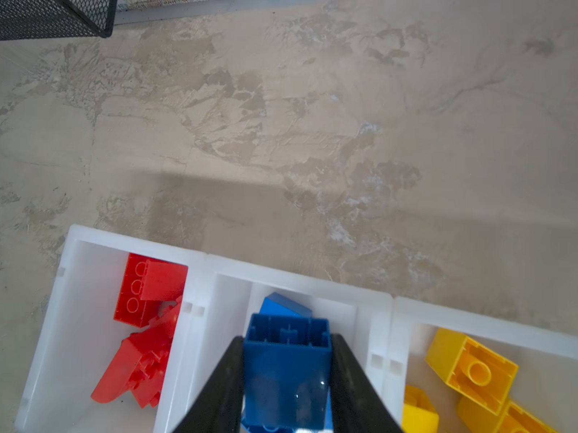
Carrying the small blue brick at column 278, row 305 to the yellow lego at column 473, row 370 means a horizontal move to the right in the frame.
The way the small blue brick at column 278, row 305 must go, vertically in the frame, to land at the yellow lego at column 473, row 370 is down.
